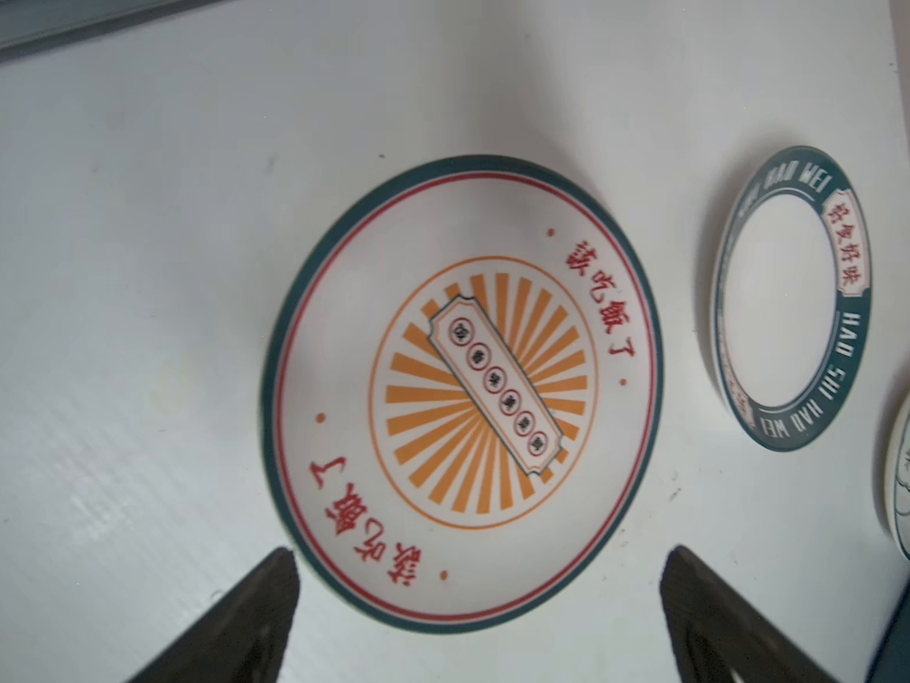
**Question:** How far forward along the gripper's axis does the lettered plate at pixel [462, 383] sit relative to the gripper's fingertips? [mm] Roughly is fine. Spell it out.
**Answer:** Eighty-one millimetres.

